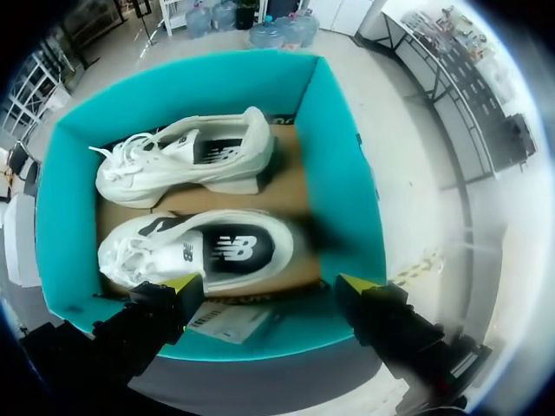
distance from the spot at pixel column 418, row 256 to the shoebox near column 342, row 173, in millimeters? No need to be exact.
1584 mm.
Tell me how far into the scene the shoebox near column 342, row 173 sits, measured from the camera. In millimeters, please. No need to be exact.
172 mm.
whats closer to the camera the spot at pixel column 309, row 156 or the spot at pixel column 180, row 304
The spot at pixel column 180, row 304.
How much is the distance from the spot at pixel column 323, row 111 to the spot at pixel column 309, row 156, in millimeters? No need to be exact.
80 mm.
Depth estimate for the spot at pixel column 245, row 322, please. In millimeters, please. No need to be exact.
154 mm.
